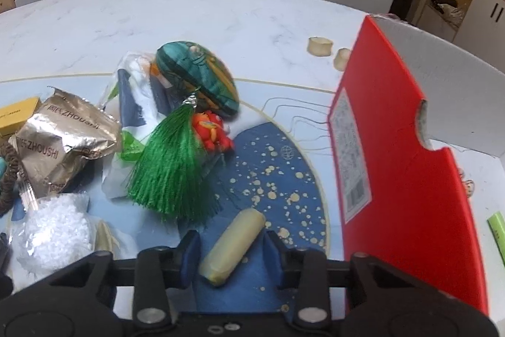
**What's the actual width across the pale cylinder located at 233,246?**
I'd say 1.6 cm.

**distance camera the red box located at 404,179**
The depth is 11.0 cm.

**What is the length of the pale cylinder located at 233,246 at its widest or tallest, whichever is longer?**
4.9 cm.

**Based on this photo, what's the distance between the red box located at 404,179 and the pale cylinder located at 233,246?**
Around 9.5 cm, point to point.

